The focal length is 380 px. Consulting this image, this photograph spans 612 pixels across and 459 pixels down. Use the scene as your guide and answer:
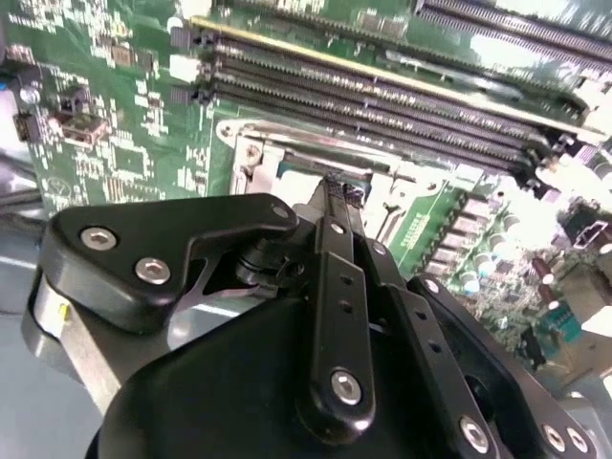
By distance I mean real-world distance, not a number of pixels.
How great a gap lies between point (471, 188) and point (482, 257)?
41 millimetres

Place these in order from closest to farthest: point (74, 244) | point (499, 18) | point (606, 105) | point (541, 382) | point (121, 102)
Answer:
point (74, 244) → point (499, 18) → point (606, 105) → point (121, 102) → point (541, 382)

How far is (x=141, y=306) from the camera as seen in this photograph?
0.067 meters

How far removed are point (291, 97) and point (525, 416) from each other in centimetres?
12.9

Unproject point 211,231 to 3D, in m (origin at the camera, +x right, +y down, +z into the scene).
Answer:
(-0.022, 0.001, 0.090)

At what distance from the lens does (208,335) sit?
0.071m

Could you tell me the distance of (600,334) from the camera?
0.644ft

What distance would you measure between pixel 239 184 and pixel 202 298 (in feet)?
0.287

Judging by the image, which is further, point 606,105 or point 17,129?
point 17,129

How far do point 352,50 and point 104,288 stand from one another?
10.0 centimetres

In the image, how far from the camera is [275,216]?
0.109m

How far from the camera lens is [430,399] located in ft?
0.225

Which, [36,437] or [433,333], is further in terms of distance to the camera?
[36,437]

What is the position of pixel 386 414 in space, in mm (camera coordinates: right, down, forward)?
(15, 34, 69)

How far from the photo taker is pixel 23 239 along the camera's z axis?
0.242m

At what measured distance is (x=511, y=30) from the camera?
0.122 m

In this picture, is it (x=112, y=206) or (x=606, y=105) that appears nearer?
(x=112, y=206)

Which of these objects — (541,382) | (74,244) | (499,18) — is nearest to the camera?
(74,244)

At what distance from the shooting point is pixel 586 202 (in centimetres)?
16.9

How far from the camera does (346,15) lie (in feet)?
0.433

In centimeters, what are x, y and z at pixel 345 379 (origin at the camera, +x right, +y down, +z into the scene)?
(0.7, 2.5, 6.4)

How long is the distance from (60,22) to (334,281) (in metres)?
0.147

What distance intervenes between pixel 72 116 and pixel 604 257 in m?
0.256
